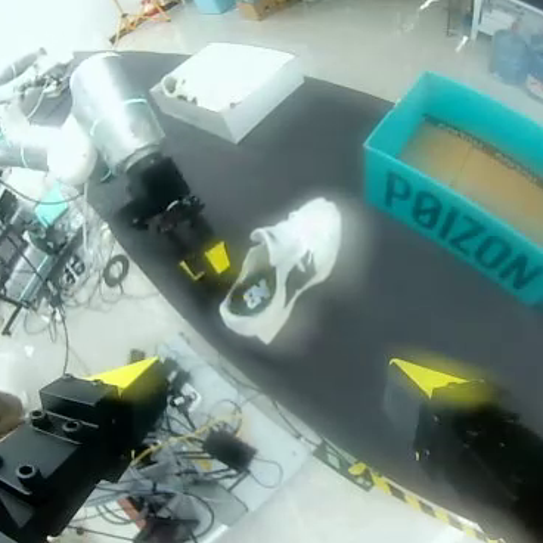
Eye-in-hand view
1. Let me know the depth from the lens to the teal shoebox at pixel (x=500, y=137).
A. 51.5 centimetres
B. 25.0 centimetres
A
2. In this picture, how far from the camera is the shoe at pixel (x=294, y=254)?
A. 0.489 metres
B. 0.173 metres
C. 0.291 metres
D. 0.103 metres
A
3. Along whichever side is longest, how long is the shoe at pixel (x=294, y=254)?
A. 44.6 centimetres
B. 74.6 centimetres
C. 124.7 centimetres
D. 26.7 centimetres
D
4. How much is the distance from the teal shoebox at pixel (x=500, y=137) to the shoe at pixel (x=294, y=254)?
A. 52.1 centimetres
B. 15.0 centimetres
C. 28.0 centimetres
A
